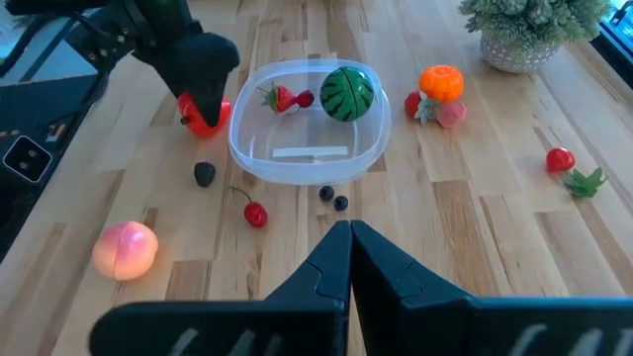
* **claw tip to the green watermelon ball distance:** 26.0cm.
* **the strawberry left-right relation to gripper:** Left.
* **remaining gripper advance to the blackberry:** 24.0cm.
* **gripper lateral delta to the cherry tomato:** 23.7cm right.
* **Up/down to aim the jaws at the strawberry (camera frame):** Up.
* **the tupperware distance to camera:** 41.0cm.
